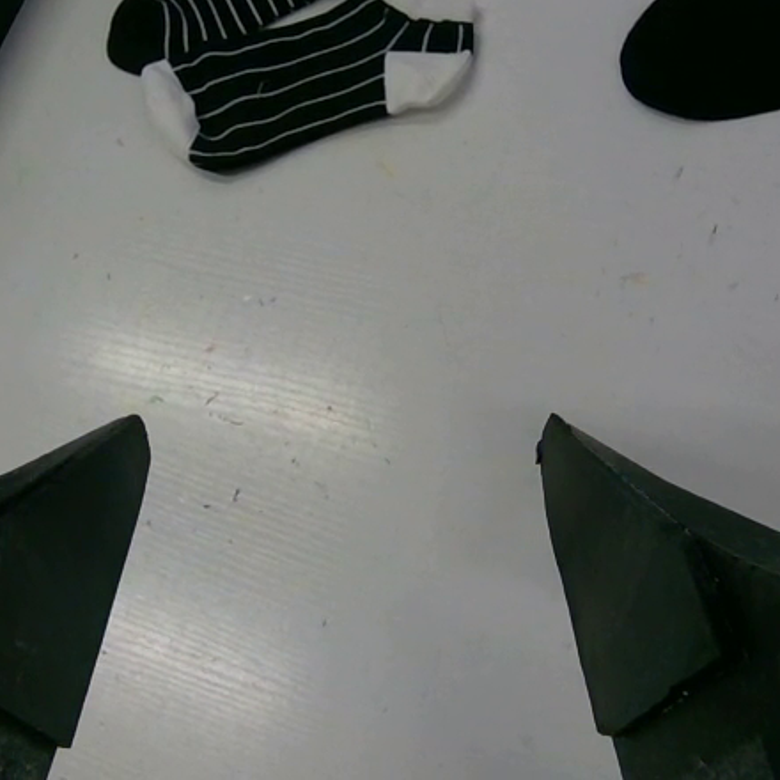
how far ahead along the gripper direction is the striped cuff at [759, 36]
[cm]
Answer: 28.2
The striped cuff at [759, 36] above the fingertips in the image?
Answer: yes
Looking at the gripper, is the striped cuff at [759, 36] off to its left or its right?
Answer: right
